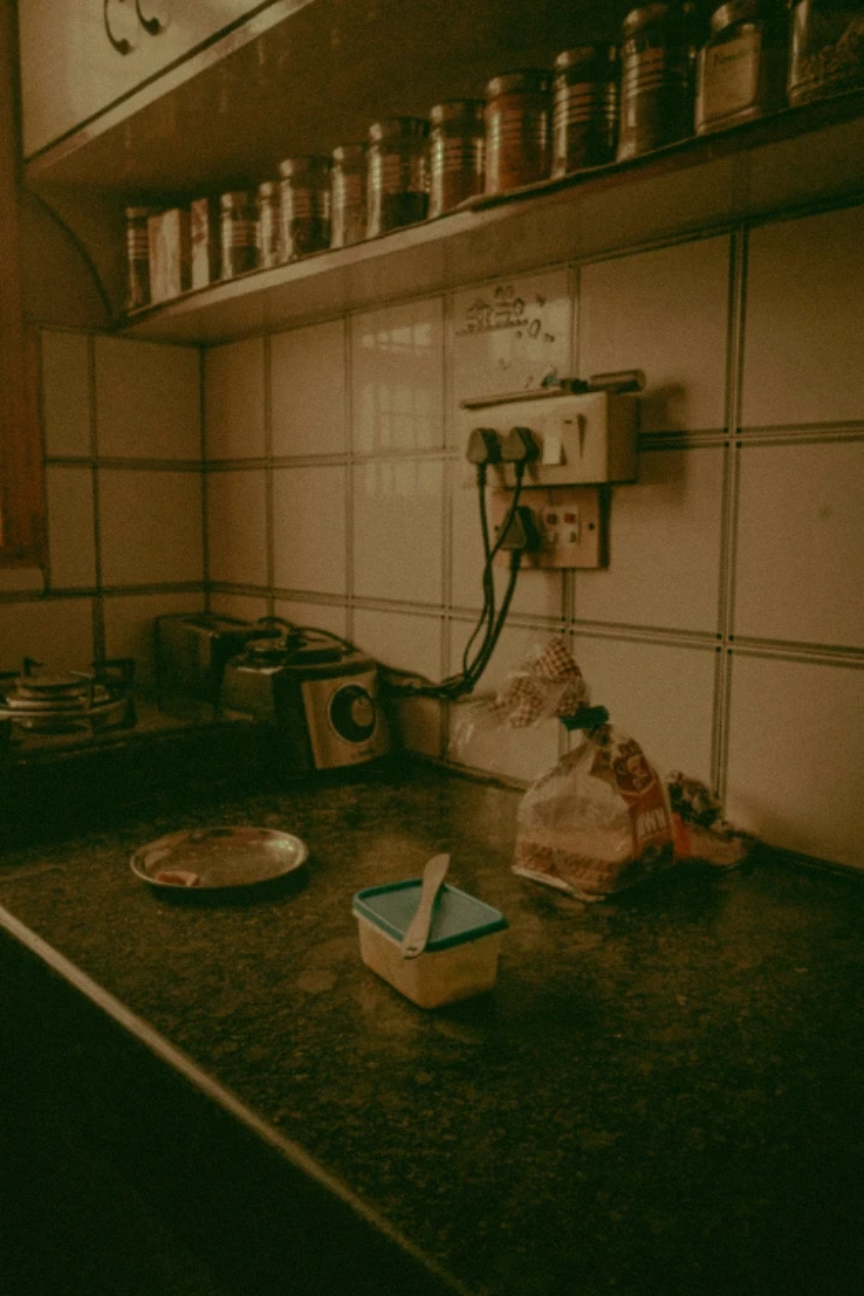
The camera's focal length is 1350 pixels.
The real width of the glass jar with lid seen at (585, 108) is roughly 0.06 metres.
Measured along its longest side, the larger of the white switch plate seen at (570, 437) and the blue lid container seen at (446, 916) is the white switch plate.
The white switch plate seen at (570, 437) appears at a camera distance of 1.58 metres.
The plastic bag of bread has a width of 0.17 metres.
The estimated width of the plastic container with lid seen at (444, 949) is 0.13 metres.
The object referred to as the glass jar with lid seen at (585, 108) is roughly 0.13 metres long.
